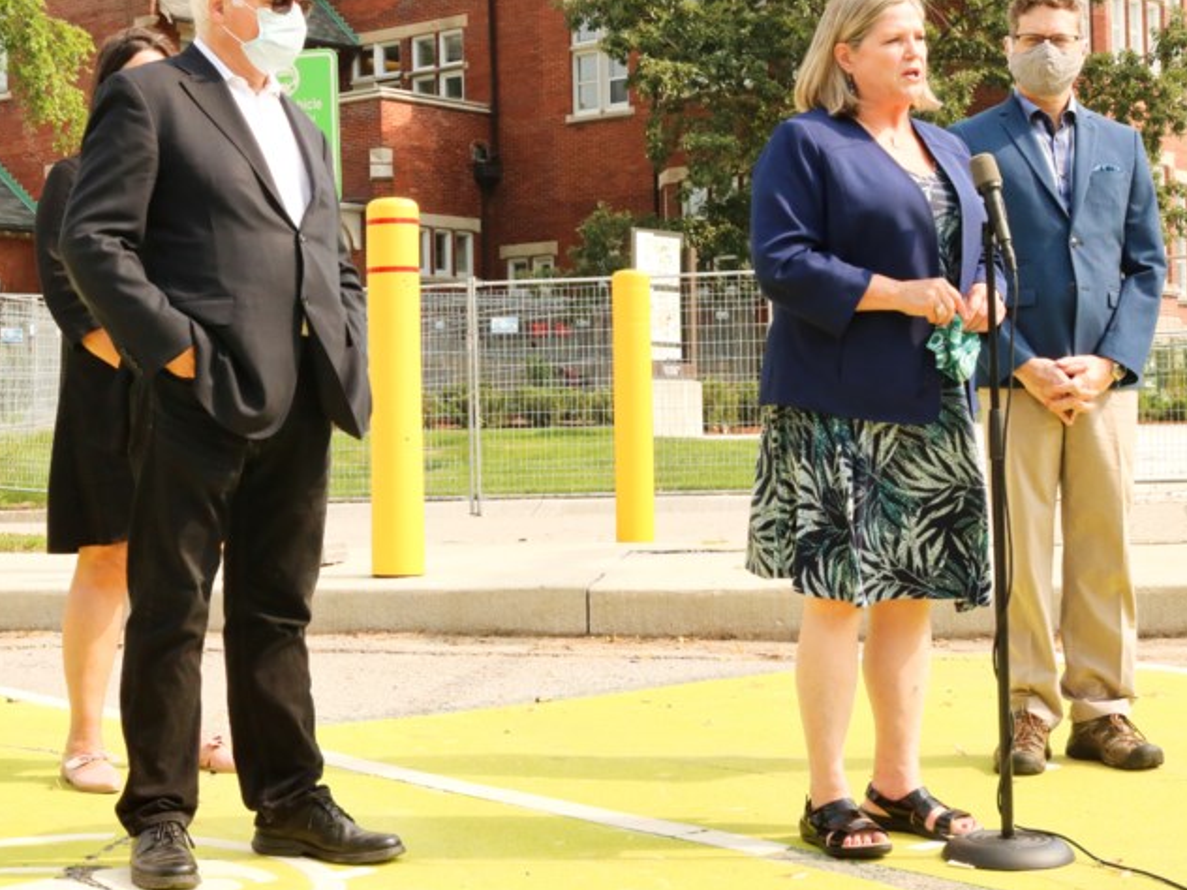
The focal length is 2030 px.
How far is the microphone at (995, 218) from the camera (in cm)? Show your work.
Edge pixels: (983, 153), (1006, 268)
Physical span across the line of sight ≈ 26.1 cm
Apparent span = √((1006 − 983)² + (268 − 153)²) = 117 px
Distance from the camera = focal length × physical span / apparent span = 2030 × 26.1 / 117 = 452.8 cm
